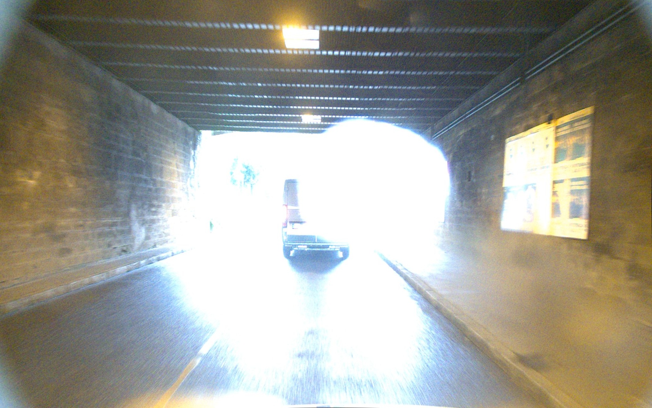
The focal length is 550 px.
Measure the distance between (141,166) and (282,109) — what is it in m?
5.44

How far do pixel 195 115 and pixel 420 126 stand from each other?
8574 mm

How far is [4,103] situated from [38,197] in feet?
5.54

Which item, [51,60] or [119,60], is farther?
[119,60]

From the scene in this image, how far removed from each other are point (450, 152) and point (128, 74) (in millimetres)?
9344

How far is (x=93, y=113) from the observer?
1176cm

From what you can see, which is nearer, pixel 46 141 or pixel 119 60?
pixel 46 141

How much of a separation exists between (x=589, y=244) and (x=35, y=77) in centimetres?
926

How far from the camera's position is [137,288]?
998 cm

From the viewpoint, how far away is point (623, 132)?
6984mm

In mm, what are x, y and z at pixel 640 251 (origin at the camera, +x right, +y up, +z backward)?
(3660, -570, -6480)

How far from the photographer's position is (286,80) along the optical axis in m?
14.0

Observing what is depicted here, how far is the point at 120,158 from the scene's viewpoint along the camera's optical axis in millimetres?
13228

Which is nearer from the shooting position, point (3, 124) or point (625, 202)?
point (625, 202)

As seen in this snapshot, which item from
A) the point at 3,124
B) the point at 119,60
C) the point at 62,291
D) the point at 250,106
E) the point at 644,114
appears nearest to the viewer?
the point at 644,114

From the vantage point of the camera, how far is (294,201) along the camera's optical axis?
50.1 ft

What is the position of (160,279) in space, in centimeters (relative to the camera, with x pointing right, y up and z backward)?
(-345, -152, -1105)

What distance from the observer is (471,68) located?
1253 cm

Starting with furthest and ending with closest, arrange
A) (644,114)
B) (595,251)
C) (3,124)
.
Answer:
(3,124) → (595,251) → (644,114)

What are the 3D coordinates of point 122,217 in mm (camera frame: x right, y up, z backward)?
(-5082, -392, -13317)

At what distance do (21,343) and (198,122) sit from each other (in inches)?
630

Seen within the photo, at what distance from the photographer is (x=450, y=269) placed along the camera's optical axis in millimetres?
11997

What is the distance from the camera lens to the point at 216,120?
19896mm
